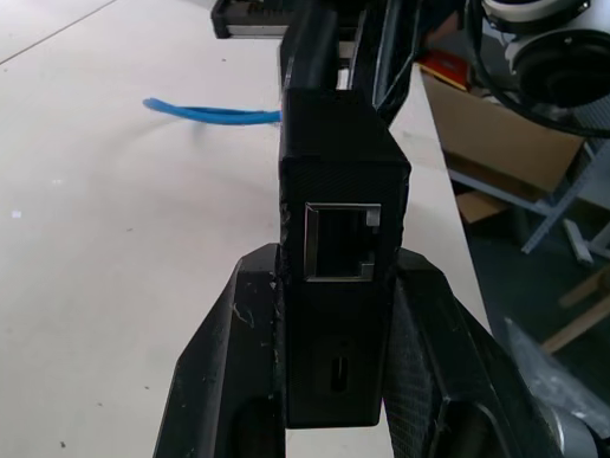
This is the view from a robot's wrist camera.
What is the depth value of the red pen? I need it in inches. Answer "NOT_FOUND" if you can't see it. NOT_FOUND
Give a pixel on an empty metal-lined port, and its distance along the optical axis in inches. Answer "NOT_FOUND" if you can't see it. (343, 242), 3.0 inches
